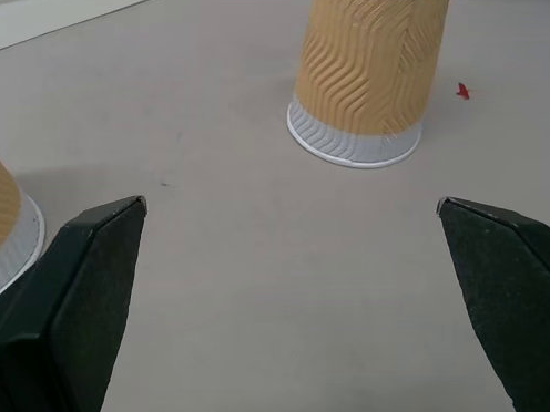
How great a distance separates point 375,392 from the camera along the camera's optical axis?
0.465ft

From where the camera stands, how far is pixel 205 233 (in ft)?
0.62

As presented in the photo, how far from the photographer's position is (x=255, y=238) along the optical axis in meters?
0.19

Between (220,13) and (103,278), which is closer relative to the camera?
(103,278)

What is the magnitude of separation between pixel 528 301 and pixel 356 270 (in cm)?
10.7

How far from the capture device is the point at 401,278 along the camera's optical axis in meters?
0.18

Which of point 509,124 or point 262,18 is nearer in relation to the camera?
point 509,124

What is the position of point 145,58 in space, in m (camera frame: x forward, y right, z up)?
(0.273, -0.082, 0.095)

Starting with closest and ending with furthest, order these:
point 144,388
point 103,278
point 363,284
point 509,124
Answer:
point 103,278, point 144,388, point 363,284, point 509,124

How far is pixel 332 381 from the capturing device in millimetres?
147

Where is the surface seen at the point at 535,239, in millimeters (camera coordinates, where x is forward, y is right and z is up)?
(76, 44, -6)

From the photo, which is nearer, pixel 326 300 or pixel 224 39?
pixel 326 300

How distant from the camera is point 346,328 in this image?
0.529ft

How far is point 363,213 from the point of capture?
0.20 meters

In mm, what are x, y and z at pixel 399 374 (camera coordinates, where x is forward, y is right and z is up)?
(145, 40, -54)

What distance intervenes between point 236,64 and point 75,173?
120 millimetres

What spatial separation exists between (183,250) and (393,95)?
0.12m

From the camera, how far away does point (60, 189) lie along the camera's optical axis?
202 mm

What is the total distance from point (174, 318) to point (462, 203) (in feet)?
0.36

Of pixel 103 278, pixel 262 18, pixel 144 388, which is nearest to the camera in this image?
pixel 103 278

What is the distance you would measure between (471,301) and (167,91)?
0.687ft

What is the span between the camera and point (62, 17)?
299 mm
